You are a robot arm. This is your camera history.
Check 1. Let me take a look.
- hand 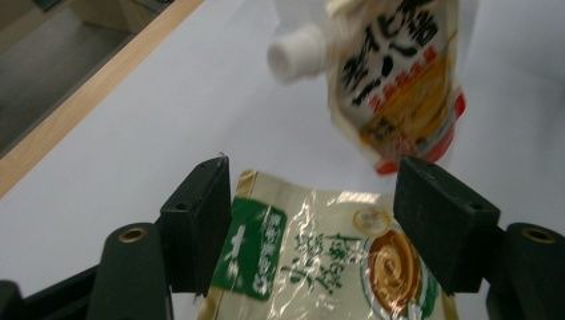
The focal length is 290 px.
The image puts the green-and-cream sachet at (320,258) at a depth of 226 mm.
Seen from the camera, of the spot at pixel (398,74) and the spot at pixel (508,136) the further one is the spot at pixel (508,136).
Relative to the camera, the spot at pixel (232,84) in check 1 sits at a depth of 355 mm.
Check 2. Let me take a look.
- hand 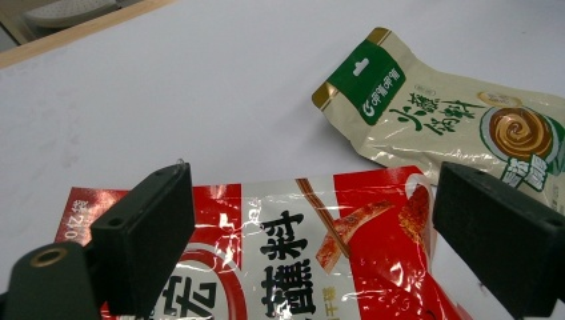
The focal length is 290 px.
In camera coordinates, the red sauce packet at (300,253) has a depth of 156 mm.
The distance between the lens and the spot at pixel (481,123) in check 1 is 276 mm.
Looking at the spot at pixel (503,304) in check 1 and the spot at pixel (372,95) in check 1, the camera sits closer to the spot at pixel (503,304) in check 1.
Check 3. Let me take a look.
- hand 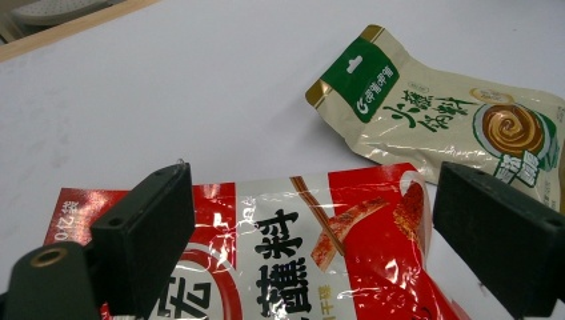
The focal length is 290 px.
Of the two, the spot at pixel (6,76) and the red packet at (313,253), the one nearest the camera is the red packet at (313,253).
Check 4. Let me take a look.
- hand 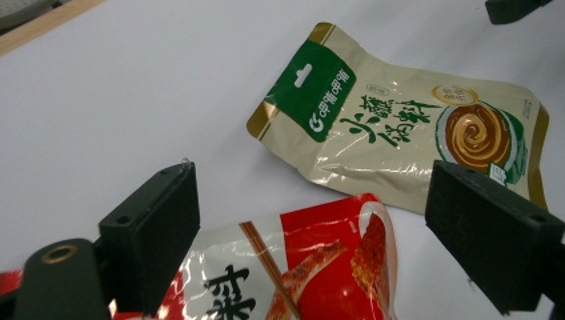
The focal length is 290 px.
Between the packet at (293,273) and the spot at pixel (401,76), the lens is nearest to the packet at (293,273).
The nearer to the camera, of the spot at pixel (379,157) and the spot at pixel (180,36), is the spot at pixel (379,157).
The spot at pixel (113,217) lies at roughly 66 mm from the camera.
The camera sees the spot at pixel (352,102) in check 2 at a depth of 209 mm.
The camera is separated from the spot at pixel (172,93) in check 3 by 257 mm.
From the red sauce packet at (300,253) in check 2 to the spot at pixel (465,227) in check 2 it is 91 mm.
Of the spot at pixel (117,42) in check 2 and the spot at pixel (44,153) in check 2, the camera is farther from the spot at pixel (117,42) in check 2.
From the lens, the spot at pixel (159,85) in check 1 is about 375 mm away.
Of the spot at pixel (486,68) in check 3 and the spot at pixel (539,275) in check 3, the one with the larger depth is the spot at pixel (486,68) in check 3.
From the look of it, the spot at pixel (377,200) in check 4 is 158 mm from the camera.
